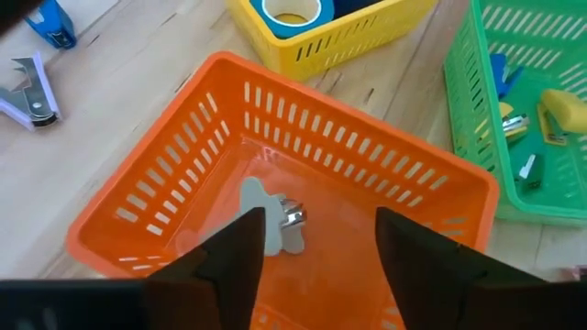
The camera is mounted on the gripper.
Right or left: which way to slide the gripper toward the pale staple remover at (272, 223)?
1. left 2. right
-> 1
